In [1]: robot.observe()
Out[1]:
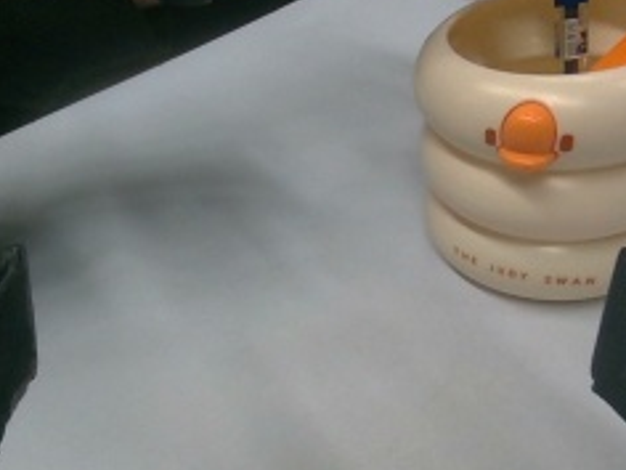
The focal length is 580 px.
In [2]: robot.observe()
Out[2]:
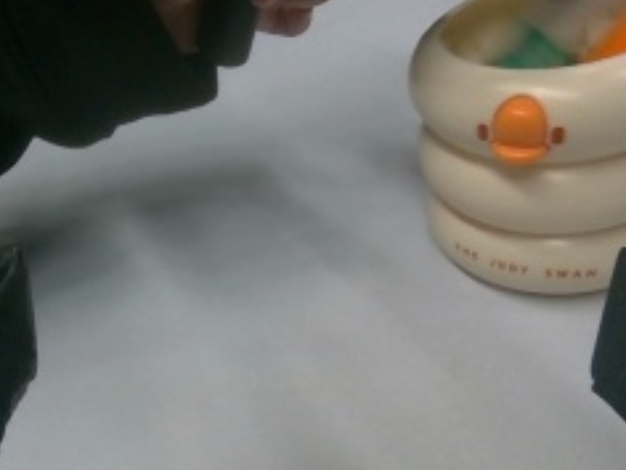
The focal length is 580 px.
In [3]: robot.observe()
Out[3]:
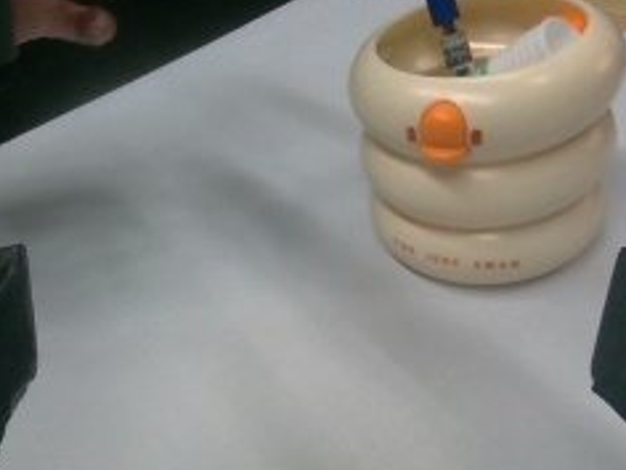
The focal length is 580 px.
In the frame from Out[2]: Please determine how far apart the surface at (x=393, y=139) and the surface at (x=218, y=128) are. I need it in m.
Around 0.132 m.
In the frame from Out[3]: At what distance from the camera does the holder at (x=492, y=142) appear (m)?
Around 0.206 m.
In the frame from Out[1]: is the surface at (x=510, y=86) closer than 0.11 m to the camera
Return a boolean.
False
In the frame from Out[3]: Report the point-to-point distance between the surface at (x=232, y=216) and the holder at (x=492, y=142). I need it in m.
Around 0.175 m.
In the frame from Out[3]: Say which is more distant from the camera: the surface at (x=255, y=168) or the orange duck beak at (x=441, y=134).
The surface at (x=255, y=168).
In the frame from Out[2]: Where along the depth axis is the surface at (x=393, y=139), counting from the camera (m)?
Around 0.357 m.
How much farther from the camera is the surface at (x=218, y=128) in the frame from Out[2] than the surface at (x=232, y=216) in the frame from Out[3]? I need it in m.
0.075 m.
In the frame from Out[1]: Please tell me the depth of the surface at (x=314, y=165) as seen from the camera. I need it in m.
Around 0.352 m.
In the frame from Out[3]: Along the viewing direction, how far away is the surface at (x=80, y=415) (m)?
Around 0.250 m.
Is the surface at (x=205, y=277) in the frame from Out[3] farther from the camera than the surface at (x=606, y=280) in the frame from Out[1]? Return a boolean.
True
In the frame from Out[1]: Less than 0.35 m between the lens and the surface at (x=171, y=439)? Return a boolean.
True
